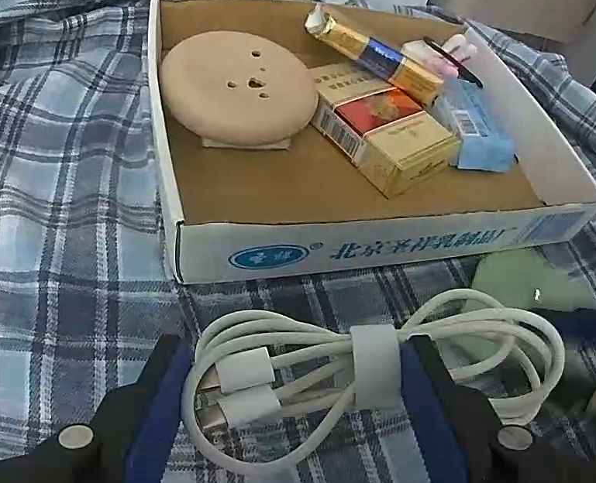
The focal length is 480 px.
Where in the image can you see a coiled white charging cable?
(358, 381)

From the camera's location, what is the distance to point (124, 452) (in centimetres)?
7.4

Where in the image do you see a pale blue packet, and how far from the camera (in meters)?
(482, 132), 0.271 meters

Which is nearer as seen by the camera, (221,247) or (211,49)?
(221,247)

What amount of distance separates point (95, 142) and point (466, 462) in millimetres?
225

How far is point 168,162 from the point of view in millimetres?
175

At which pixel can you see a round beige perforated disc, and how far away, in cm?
(241,87), 22.7 cm

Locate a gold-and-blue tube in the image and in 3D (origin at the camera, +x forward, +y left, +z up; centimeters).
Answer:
(372, 53), at (26.4, -4.4, 11.1)

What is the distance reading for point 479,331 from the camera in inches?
5.30

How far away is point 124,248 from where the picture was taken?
19.6cm

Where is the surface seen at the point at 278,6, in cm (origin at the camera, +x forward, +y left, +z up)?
(28.8, 1.3, 15.5)

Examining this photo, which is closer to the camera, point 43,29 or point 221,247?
point 221,247

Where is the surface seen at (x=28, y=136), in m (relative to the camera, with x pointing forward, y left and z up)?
(0.217, 0.142, 0.054)

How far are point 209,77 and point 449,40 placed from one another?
0.186m

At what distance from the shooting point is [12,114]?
21.8 cm

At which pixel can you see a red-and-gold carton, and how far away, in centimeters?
[387, 142], 24.7 centimeters

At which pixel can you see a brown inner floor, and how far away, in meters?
(280, 185), 0.241 meters

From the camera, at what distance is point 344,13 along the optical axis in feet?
1.002

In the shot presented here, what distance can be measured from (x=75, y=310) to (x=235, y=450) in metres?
0.083

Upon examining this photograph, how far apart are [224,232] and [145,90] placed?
0.470 ft

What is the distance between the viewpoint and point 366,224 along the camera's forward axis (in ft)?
0.610

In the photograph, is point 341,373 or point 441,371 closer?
point 441,371

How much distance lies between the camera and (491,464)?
7.4cm
